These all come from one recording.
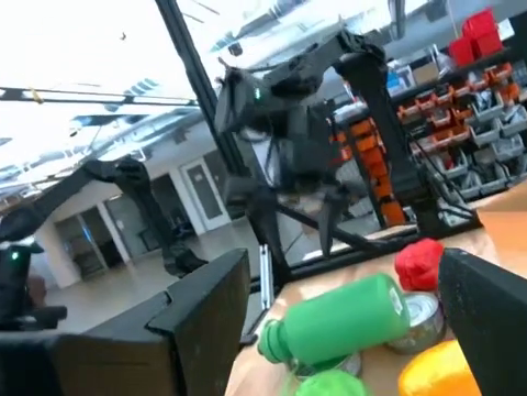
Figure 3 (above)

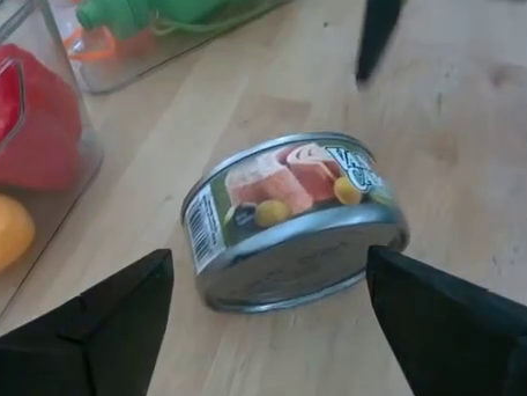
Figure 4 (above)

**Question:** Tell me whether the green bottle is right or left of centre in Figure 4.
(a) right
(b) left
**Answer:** b

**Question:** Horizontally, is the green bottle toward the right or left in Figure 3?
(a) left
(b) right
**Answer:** b

